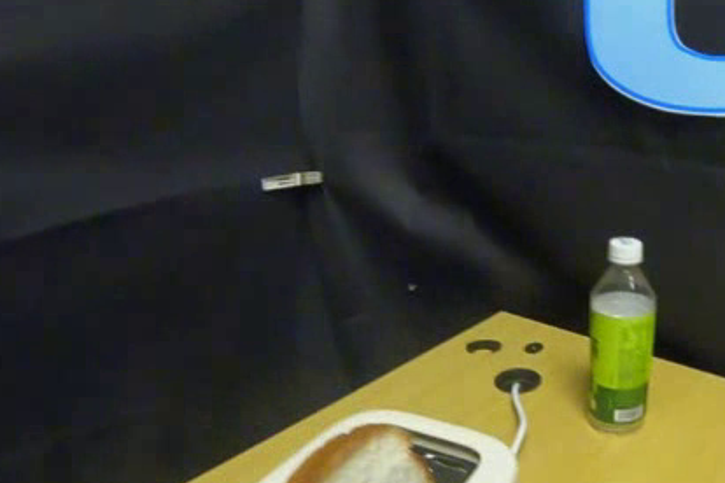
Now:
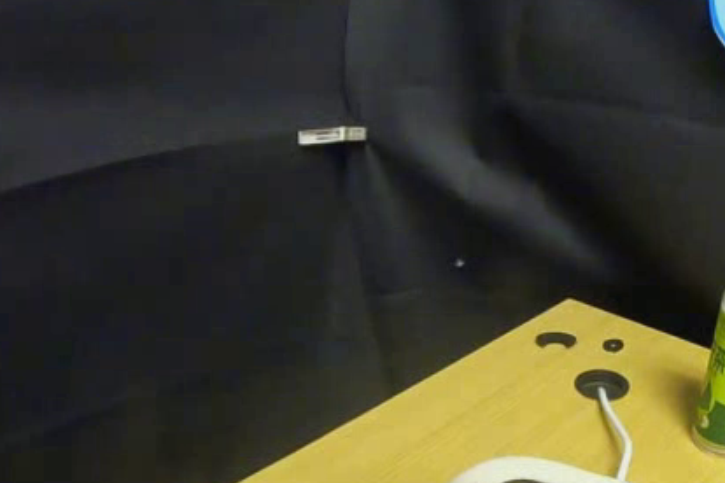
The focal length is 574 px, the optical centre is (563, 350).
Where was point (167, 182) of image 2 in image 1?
[152, 228]
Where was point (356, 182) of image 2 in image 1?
[315, 221]
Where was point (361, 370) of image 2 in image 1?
[332, 384]
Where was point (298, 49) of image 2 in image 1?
[254, 108]
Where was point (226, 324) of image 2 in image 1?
[210, 347]
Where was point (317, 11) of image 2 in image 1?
[268, 72]
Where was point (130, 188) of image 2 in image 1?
[122, 234]
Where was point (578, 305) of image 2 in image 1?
[508, 316]
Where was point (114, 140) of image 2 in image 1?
[105, 195]
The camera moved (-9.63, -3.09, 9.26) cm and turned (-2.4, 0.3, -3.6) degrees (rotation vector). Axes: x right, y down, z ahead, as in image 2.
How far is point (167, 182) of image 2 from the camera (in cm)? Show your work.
Match in image 1: (152, 228)
Lens distortion: too large to triangulate
Estimated depth ≈ 50.0 cm
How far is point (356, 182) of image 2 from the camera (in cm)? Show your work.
Match in image 1: (315, 221)
Lens distortion: too large to triangulate
Estimated depth ≈ 71.6 cm
